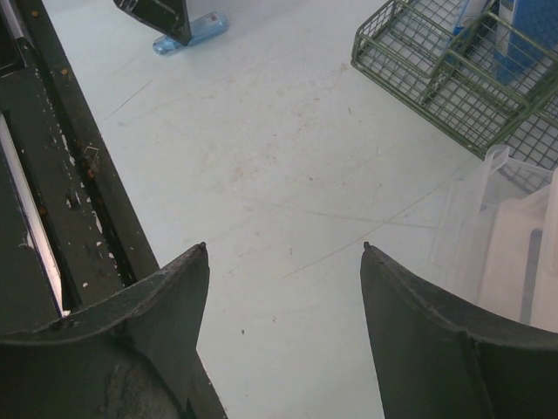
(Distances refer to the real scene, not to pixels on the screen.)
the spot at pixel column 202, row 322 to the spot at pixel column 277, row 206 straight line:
0.127 metres
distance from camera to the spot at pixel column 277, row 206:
0.367 metres
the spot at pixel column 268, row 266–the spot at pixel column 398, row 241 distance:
0.125 metres
